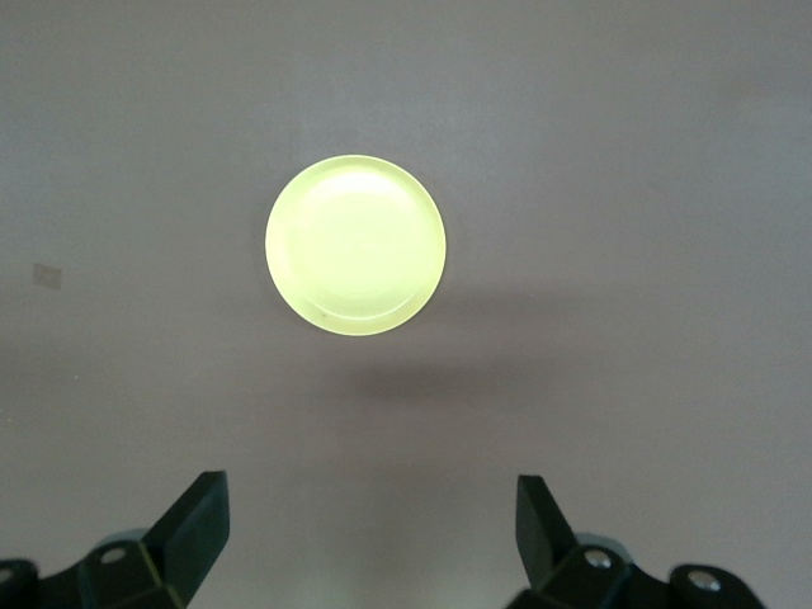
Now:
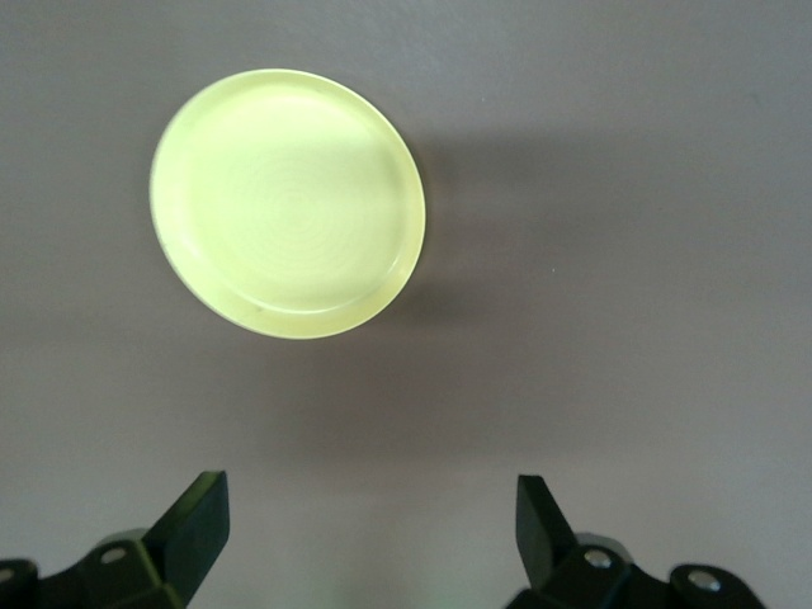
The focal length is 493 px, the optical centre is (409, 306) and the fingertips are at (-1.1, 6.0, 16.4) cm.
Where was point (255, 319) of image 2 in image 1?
[320, 320]
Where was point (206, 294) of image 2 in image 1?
[289, 300]
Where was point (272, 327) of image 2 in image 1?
[331, 327]
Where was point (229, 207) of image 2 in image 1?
[314, 241]
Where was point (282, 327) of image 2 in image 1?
[338, 327]
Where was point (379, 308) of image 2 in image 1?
[408, 317]
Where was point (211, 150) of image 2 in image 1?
[309, 202]
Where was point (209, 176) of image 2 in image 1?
[305, 219]
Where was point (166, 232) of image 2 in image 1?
[270, 255]
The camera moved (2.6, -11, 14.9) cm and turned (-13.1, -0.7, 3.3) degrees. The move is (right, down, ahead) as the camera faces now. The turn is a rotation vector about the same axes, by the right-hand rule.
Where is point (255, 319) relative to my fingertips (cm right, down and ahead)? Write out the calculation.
Same point in image 1: (320, 320)
Lens distortion: small
Corrected for the turn = (320, 320) rotated by (13.1, 0.7, -3.3) degrees = (322, 211)
Disparity in y = 211 - 319 = -108 px
Pixels from centre = 211 - 306 = -95 px
Depth = (focal length * move down - pixels from centre * move ahead) / disparity = (493 * (-11) - (-95) * 14.9) / (-108) = (-5423 - (-1415.5)) / (-108) = -4007.5 / (-108) = 37.1 cm
Right of the camera = (x - centre x) * depth / focal length = (255 - 409) * 37.1 / 493 = -11.6 cm
Down from the camera = (y - centre y) * depth / focal length = (319 - 306) * 37.1 / 493 = 1.0 cm
From the fingertips = (right, down, depth) - fingertips = (-11.6, 1.0, 37.1) - (-1.1, 6.0, 16.4) = (-10.5, -5.0, 20.7) cm
Between the fingers? no
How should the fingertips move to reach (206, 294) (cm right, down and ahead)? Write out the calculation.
Same point in image 1: (289, 300)
Lens distortion: small
Corrected for the turn = (289, 300) rotated by (13.1, 0.7, -3.3) degrees = (289, 192)
Disparity in y = 192 - 294 = -102 px
Pixels from centre = 192 - 306 = -114 px
Depth = (focal length * move down - pixels from centre * move ahead) / disparity = (493 * (-11) - (-114) * 14.9) / (-102) = (-5423 - (-1698.6)) / (-102) = -3724.4 / (-102) = 36.5 cm
Right of the camera = (x - centre x) * depth / focal length = (206 - 409) * 36.5 / 493 = -15.0 cm
Down from the camera = (y - centre y) * depth / focal length = (294 - 306) * 36.5 / 493 = -0.9 cm
From the fingertips = (right, down, depth) - fingertips = (-15.0, -0.9, 36.5) - (-1.1, 6.0, 16.4) = (-13.9, -6.9, 20.1) cm
Between the fingers? no
